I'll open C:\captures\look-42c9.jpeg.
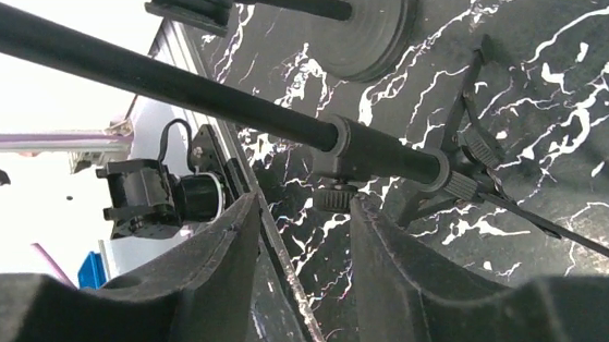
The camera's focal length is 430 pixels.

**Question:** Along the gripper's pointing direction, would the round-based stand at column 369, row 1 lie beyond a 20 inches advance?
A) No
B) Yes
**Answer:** A

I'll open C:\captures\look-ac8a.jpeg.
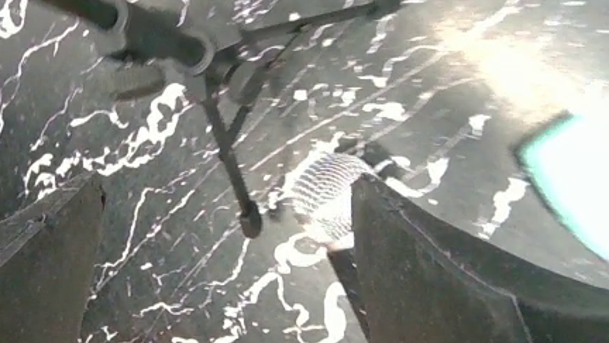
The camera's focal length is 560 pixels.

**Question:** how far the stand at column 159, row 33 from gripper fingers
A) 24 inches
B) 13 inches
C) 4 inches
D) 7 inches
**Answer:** C

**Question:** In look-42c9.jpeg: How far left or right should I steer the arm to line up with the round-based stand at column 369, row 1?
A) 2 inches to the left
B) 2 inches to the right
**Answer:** B

